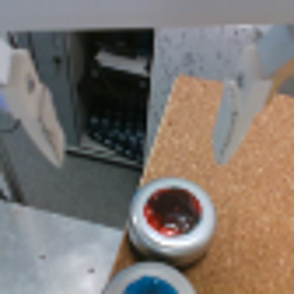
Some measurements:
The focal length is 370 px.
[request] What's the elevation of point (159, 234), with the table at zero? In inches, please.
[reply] Approx. 1.5 inches.
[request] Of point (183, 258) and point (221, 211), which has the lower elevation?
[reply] Point (221, 211).
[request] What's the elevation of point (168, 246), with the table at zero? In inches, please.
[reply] Approx. 1.5 inches.
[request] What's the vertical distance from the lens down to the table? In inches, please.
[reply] Approx. 11.1 inches.
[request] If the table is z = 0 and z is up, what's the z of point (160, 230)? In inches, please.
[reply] Approx. 1.6 inches.
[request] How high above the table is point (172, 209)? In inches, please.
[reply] Approx. 1.6 inches.
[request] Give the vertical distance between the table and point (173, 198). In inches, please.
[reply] Approx. 1.6 inches.
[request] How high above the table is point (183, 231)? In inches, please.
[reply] Approx. 1.6 inches.
